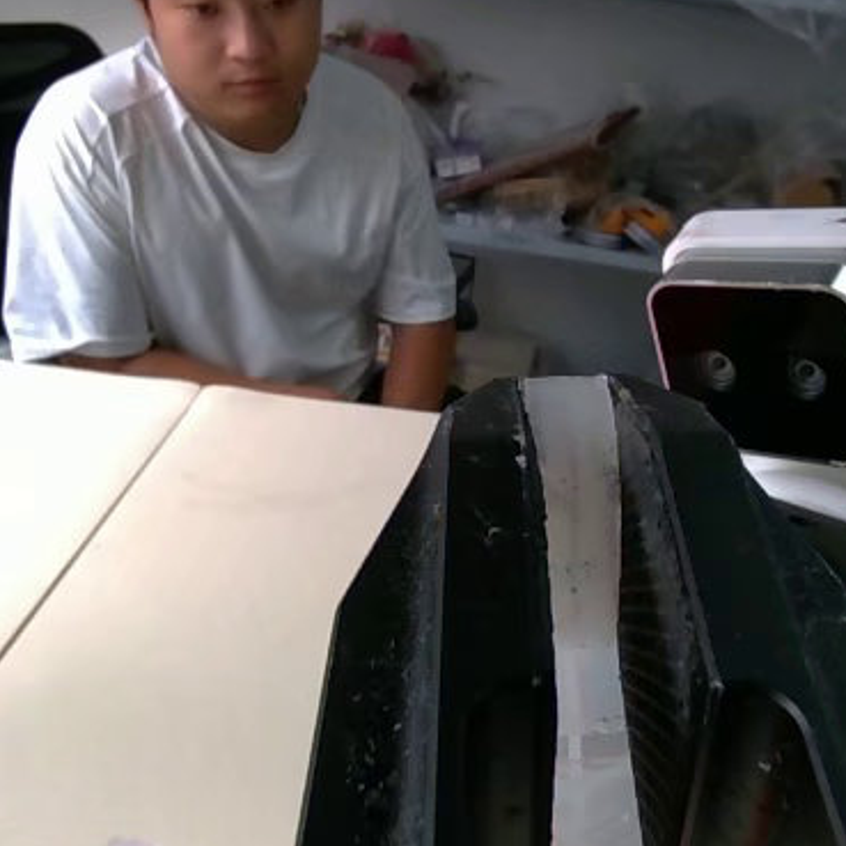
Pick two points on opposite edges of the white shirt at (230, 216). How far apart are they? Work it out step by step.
True size ~ 46.0 cm
Edge pixels: (11, 198), (438, 235)
Apparent size = sqrt((438 - 11)**2 + (235 - 198)**2) = 429 px
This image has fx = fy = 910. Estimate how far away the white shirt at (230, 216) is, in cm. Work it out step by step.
Depth = focal length * true size / apparent size = 910 * 46.0 / 429 = 97.6 cm
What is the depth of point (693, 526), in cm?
6.9
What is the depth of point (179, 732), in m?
0.382
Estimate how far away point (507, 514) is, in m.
0.071
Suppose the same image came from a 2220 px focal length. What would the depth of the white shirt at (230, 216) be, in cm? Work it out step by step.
Depth = focal length * true size / apparent size = 2220 * 46.0 / 429 = 238.0 cm
